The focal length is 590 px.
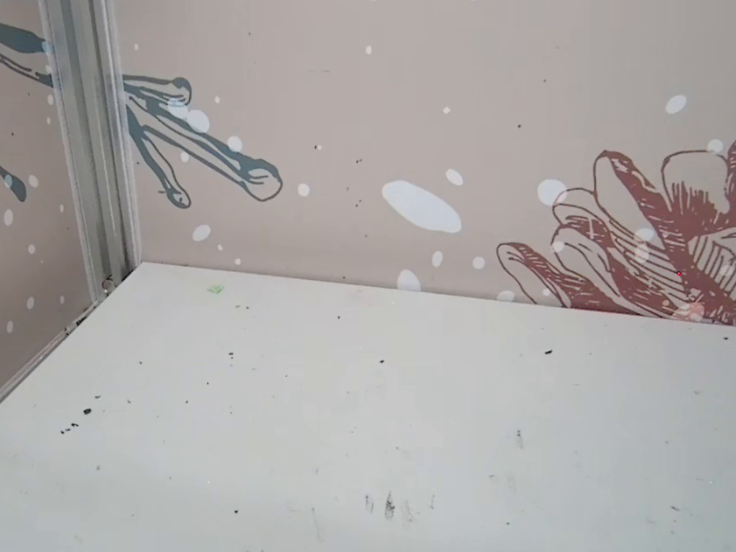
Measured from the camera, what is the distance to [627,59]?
0.458 m

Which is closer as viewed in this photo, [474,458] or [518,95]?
[474,458]

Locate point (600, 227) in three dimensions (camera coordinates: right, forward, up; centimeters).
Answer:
(16.0, 49.6, 3.0)

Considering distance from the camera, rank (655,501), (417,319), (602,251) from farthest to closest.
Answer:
(602,251), (417,319), (655,501)

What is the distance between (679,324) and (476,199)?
0.506ft

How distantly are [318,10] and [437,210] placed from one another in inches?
6.53

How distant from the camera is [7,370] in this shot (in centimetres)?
40.7

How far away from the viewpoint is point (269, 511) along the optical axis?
27.1 centimetres

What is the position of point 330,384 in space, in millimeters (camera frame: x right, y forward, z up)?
(-25, 364, -62)

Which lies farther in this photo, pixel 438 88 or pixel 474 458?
pixel 438 88

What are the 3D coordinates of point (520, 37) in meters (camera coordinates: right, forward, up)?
(0.094, 0.457, 0.148)

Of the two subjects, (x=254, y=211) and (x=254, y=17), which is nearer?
(x=254, y=17)

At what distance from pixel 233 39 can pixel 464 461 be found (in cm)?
33.6

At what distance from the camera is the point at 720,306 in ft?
1.659

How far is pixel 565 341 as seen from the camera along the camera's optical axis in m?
0.429

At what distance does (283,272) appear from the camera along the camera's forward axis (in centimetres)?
53.1

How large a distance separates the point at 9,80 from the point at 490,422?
1.277ft

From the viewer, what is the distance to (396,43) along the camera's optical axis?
1.516 ft

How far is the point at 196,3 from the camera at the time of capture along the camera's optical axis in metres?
0.457

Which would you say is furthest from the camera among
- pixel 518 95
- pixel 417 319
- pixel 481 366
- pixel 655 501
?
pixel 518 95

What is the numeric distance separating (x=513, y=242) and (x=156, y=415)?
307 millimetres

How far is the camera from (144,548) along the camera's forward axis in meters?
0.241

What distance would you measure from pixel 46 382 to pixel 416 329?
0.252m
